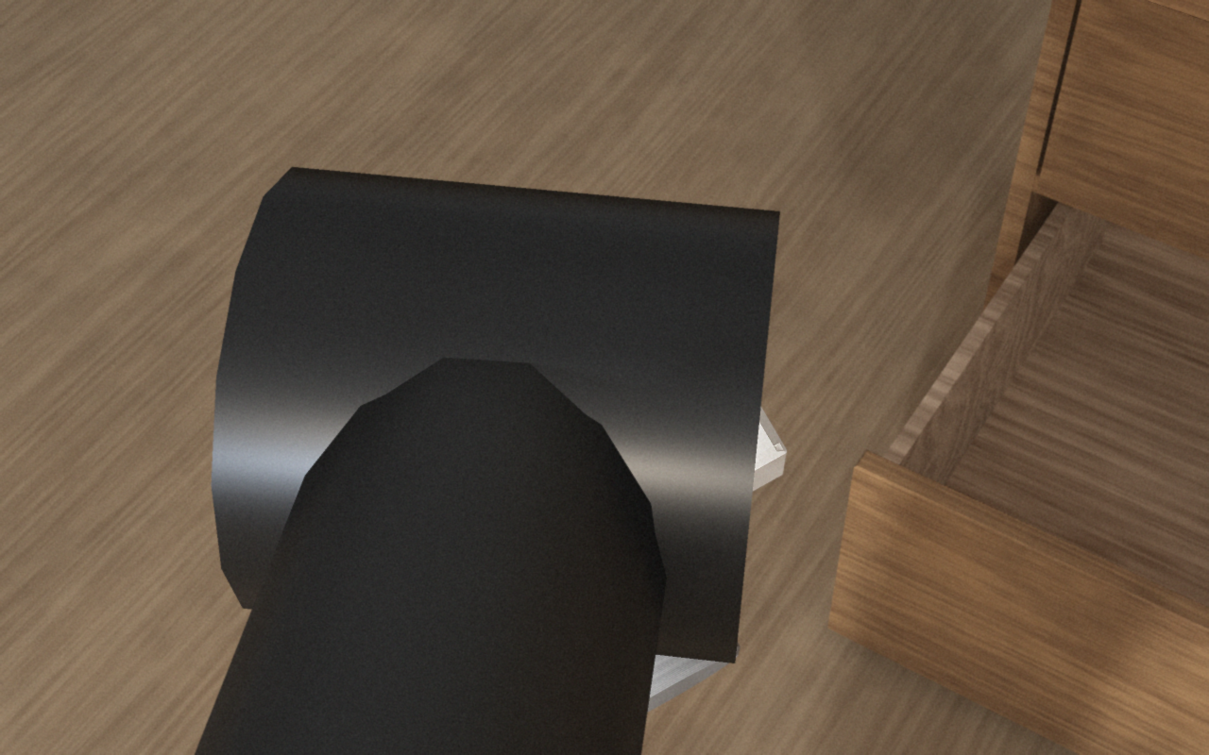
Find out if pixel 651,184 is farther than 2 m from the camera Answer: No.
Find out if pixel 239,279 is farther than 0.86 m from the camera Answer: No.
Find out if pixel 372,164 is farther than 0.48 m from the camera Answer: Yes.
Find out if pixel 649,349 is farther than 0.59 m from the camera Answer: No.
Find out if pixel 471,322 is farther than 0.19 m from the camera Answer: Yes.
Find out if pixel 323,47 is farther than 3 m from the camera Answer: No.
Give the depth of pixel 620,237 relative to the camera. Report lengths in metres. Answer: 0.358 m.
